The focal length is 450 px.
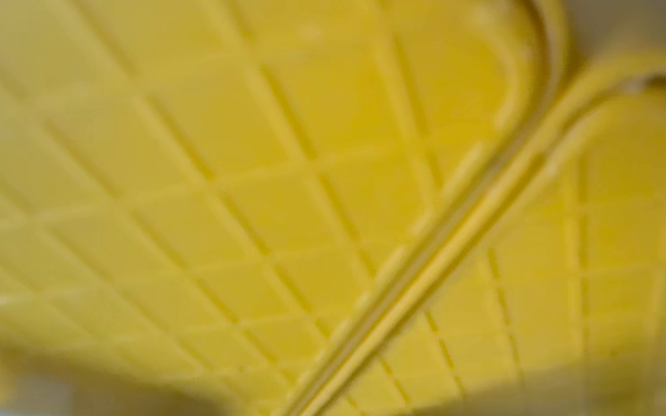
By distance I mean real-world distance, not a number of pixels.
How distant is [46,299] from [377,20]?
0.209ft

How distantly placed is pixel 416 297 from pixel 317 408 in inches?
1.58

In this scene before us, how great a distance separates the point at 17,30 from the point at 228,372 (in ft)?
0.19

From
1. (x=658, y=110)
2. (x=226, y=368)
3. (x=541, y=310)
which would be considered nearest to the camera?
(x=658, y=110)

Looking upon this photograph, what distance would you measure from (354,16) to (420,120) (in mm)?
11

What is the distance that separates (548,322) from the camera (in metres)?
0.06

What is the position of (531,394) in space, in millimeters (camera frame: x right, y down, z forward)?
(36, 32, 76)

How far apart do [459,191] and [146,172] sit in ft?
0.12

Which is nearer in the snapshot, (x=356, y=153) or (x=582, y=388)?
(x=356, y=153)

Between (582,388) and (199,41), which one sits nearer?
(199,41)

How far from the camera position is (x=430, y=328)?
0.07 meters

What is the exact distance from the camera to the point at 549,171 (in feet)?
0.15

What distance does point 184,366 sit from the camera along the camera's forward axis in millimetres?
89

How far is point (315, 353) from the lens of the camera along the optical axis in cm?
7.9

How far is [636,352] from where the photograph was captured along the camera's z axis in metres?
0.06

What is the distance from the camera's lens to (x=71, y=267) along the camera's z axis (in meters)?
0.07

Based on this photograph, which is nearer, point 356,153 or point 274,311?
point 356,153

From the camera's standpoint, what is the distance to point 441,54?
1.66 inches

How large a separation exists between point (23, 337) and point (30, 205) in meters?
0.03

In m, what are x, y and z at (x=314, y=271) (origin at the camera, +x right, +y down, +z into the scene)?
(-0.002, 0.008, 0.064)

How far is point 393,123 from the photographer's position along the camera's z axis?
4.7cm

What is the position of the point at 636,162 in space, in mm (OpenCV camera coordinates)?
(33, -5, 43)

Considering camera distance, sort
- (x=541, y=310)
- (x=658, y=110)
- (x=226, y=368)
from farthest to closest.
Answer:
(x=226, y=368), (x=541, y=310), (x=658, y=110)
